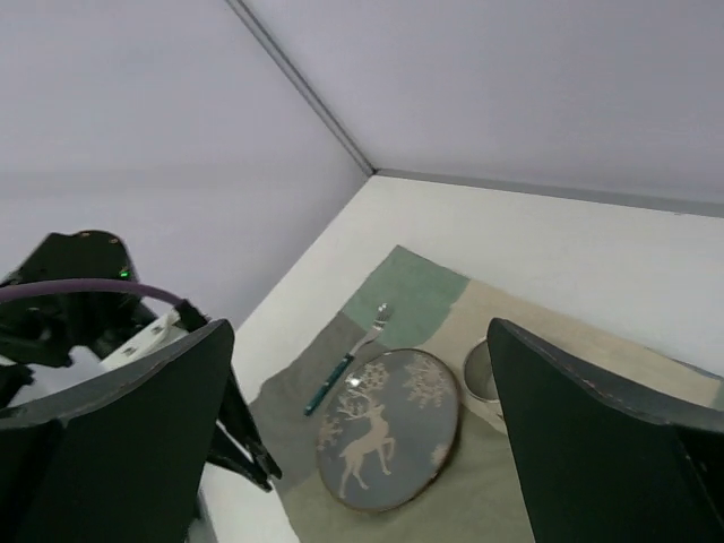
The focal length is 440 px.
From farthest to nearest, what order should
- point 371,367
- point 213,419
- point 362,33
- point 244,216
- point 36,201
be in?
point 244,216 → point 36,201 → point 362,33 → point 371,367 → point 213,419

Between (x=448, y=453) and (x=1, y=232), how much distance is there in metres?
0.868

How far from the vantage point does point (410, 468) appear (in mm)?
504

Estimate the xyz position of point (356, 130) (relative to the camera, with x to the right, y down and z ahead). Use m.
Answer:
(-0.015, -0.343, 1.032)

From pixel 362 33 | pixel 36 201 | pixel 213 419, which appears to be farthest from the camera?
pixel 36 201

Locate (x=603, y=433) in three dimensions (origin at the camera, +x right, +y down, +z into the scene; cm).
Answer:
(4.3, 2.8, 7.8)

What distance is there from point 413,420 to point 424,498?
0.319ft

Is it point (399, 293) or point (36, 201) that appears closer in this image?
point (399, 293)

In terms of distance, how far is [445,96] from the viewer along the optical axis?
2.303 feet

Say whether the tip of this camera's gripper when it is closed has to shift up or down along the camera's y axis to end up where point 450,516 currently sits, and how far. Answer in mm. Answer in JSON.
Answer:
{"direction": "down", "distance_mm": 226}

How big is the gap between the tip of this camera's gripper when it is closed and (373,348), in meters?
0.539

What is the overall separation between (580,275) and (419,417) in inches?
10.44

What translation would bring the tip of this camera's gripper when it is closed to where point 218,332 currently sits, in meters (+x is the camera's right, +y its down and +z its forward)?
(-0.042, -0.001, -0.016)

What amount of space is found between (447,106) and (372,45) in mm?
161

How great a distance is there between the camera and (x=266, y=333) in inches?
36.43

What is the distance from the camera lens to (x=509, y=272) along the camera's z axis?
2.011ft

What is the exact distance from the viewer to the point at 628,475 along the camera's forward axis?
0.071m

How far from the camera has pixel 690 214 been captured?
502 millimetres

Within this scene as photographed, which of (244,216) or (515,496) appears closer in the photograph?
(515,496)

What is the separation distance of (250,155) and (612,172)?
2.392ft

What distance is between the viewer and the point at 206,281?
1017mm

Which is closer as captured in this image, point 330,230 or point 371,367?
point 371,367

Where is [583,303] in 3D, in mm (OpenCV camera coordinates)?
(257, 31, 512)

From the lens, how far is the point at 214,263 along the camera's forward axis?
3.337ft

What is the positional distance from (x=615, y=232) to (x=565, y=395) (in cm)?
53.6

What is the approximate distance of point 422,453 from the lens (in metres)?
0.507

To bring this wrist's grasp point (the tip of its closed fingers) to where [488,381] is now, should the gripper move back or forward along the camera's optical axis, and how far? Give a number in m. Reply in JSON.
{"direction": "forward", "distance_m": 0.338}
